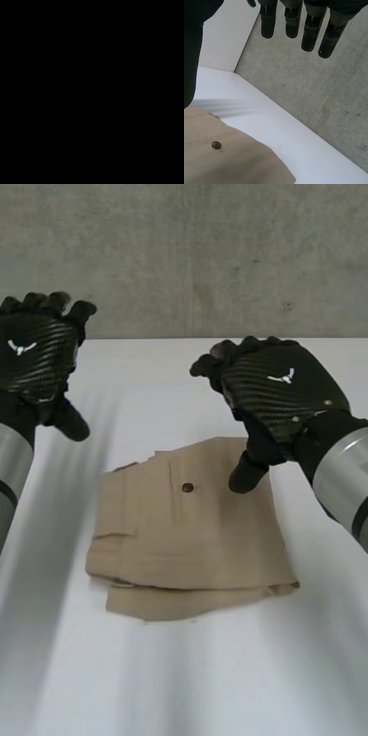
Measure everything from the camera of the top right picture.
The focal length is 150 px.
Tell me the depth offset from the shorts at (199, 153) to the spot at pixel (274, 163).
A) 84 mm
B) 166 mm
A) 84 mm

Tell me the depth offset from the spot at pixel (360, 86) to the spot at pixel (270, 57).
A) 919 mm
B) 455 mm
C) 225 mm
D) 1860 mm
C) 225 mm

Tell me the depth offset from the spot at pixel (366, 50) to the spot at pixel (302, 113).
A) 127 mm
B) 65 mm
A) 127 mm

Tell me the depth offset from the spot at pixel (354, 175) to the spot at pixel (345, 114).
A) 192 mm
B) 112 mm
B) 112 mm

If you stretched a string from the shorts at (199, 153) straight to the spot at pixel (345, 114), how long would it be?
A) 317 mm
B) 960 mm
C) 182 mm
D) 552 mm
D) 552 mm

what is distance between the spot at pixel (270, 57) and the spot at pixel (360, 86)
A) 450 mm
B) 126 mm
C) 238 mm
A) 450 mm

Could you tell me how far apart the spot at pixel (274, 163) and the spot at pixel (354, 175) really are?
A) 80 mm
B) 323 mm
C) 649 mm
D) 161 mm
B) 323 mm

